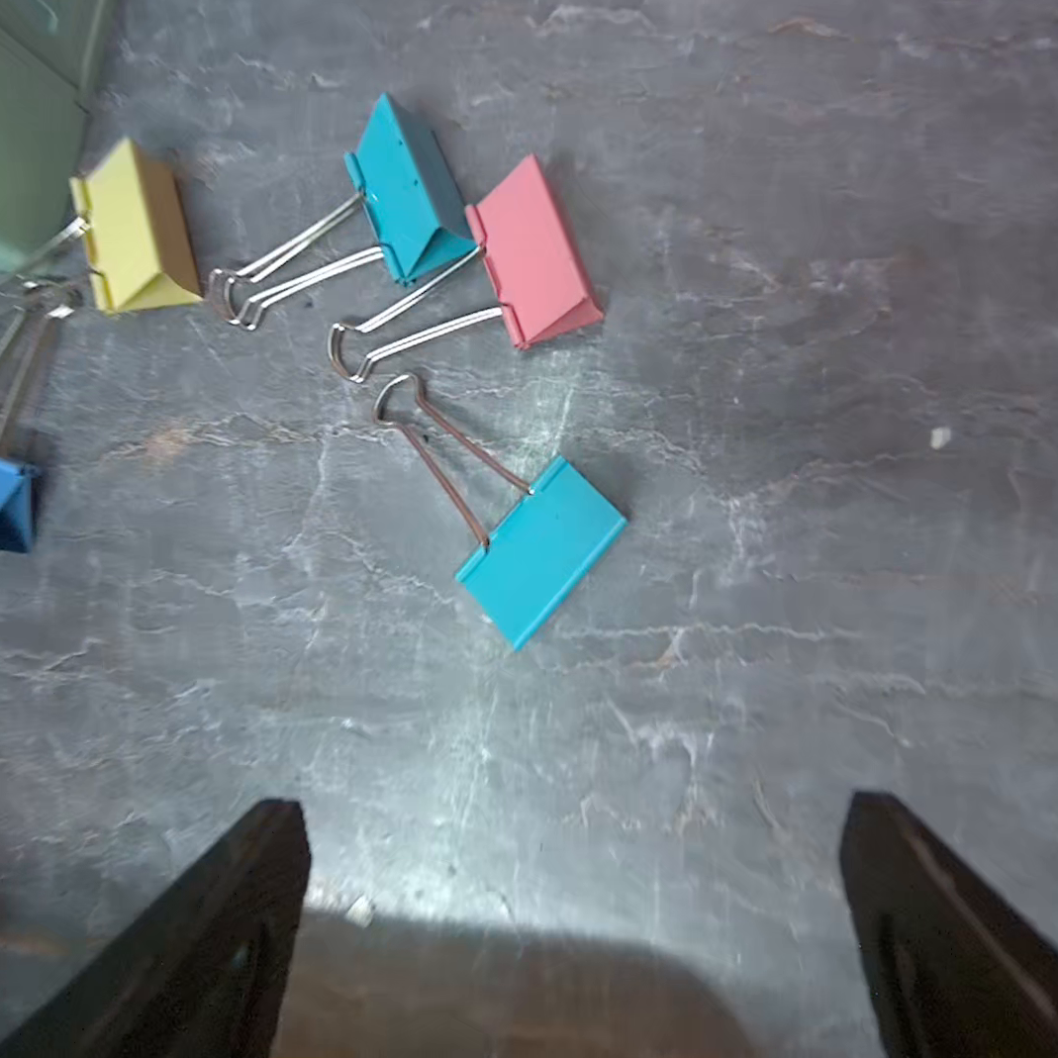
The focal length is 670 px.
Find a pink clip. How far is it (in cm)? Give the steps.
Pixel: (535, 253)
Edges: (500, 183), (560, 334)
Span in the image = √((560 − 500)² + (334 − 183)²) = 162 px
Physical span ≈ 5.4 cm
Depth = focal length × physical span / span in the image = 670 × 5.4 / 162 = 22.3 cm
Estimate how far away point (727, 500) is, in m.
0.23
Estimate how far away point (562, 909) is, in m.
0.22
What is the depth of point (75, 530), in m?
0.25
